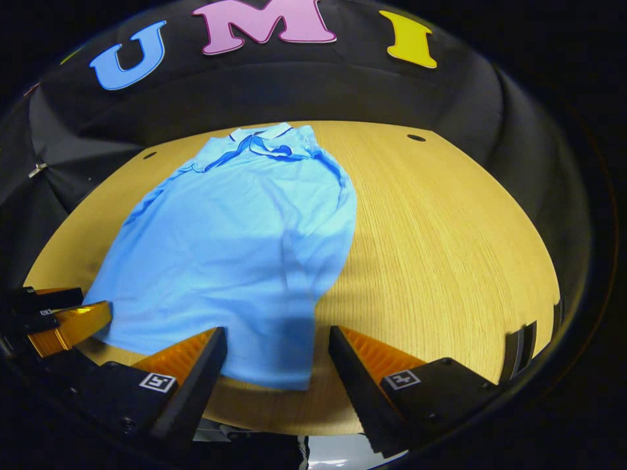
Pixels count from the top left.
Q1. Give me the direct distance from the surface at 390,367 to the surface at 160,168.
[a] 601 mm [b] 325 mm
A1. [a] 601 mm

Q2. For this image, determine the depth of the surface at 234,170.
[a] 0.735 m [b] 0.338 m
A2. [b] 0.338 m

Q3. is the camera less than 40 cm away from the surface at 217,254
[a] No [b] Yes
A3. [b] Yes

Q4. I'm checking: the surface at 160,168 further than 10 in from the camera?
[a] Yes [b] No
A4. [a] Yes

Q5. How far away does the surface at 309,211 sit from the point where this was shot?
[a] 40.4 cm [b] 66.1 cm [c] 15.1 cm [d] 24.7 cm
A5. [d] 24.7 cm

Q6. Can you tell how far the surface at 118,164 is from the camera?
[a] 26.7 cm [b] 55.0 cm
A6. [b] 55.0 cm

